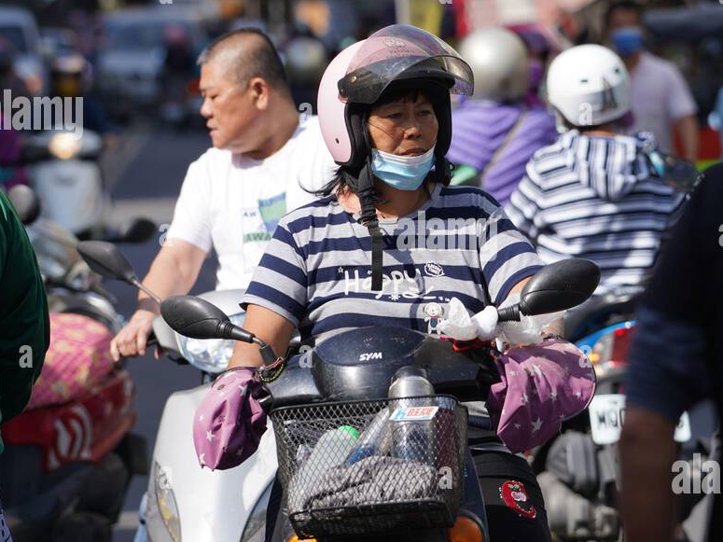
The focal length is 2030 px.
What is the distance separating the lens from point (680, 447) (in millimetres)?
7656

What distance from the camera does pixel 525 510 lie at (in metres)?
4.28

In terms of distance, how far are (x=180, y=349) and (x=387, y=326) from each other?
5.02 ft

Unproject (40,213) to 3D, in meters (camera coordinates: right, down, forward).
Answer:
(-1.25, -0.23, 7.96)

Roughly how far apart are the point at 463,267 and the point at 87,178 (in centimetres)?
1199

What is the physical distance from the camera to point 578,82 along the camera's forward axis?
7873 mm

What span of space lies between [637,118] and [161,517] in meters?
7.60

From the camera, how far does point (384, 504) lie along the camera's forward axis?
3582 millimetres

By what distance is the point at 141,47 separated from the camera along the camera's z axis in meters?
47.2

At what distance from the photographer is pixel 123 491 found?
26.1ft

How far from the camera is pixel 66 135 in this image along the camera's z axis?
14511 millimetres

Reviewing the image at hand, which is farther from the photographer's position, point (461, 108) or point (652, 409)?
point (461, 108)

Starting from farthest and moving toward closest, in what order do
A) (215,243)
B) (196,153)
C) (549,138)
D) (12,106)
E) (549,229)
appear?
(196,153)
(12,106)
(549,138)
(549,229)
(215,243)

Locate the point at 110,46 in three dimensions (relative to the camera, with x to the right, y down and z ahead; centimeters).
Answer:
(-588, -527, 4788)

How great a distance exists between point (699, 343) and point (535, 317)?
1399 millimetres

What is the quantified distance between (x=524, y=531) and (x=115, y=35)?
1759 inches

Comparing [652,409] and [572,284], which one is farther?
[572,284]

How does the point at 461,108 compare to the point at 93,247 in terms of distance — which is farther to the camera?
the point at 461,108

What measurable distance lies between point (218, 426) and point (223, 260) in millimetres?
2089

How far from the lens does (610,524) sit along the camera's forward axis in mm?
7627

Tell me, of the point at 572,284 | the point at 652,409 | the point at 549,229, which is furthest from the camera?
the point at 549,229

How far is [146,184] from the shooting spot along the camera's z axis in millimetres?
28673

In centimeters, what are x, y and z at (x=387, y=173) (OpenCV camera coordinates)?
(6, -22, 452)
